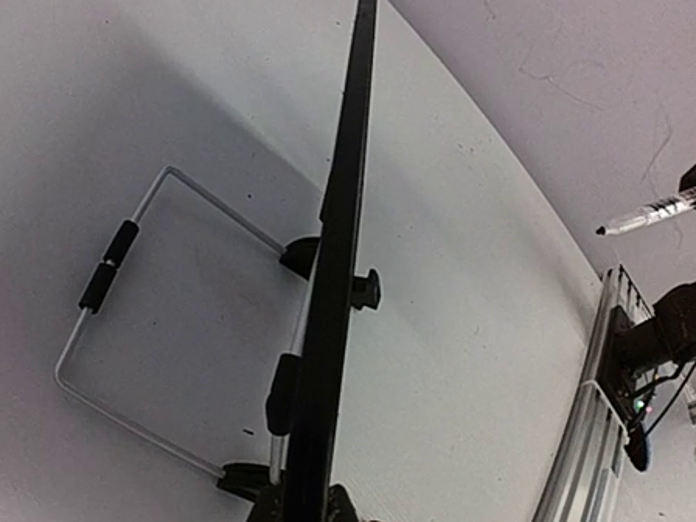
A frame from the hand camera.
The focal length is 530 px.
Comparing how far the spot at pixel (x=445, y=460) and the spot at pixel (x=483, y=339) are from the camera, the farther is the spot at pixel (x=483, y=339).
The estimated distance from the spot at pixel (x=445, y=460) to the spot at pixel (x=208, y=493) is 18.5 cm.
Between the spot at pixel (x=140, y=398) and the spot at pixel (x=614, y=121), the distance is 71.8 cm.
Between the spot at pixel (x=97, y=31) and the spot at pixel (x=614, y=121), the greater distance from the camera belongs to the spot at pixel (x=614, y=121).
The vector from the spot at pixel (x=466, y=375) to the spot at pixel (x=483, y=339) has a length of 5.2 cm.
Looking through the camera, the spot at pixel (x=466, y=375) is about 42.5 cm away.
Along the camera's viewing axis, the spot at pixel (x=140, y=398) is 24.5 cm out.
